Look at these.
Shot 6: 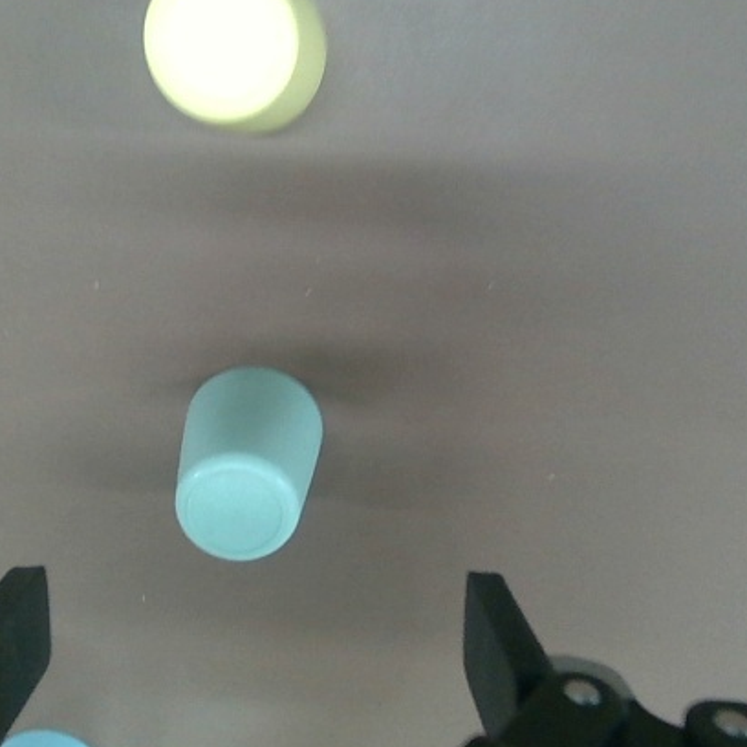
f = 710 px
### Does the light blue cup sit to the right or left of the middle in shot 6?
Left

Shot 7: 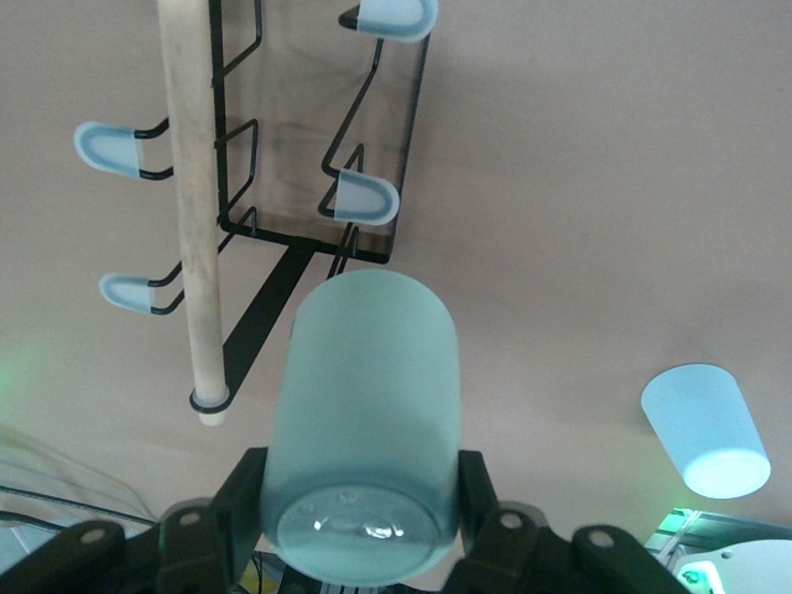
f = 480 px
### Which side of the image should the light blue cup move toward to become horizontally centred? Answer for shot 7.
Left

